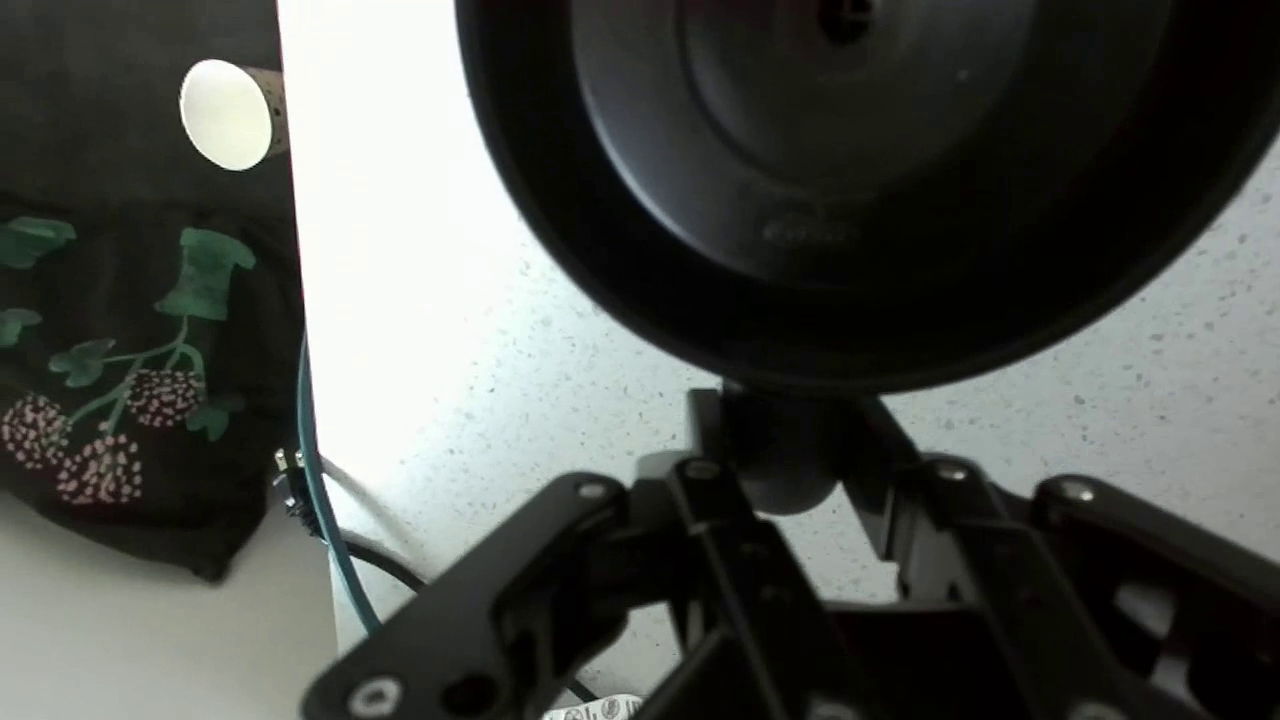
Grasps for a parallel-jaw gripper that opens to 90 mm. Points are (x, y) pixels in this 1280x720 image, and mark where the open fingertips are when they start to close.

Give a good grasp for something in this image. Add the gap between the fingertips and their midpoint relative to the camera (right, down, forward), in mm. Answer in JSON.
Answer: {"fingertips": [[308, 535], [405, 564]], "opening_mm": 60, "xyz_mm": [-165, 107, 420]}

